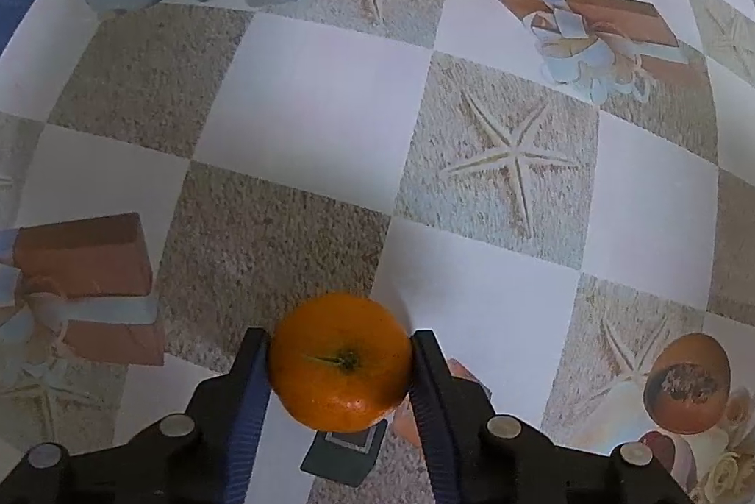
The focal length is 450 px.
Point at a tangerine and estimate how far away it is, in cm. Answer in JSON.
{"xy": [340, 370], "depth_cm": 10.1}
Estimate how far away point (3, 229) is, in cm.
14.0
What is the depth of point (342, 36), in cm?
15.3
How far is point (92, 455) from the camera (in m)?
0.067
